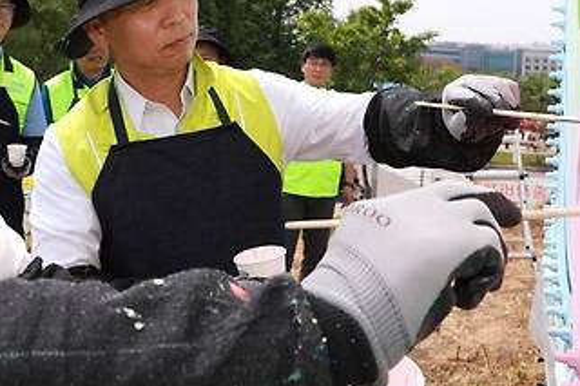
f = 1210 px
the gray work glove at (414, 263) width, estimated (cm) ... 10
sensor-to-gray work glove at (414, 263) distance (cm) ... 88
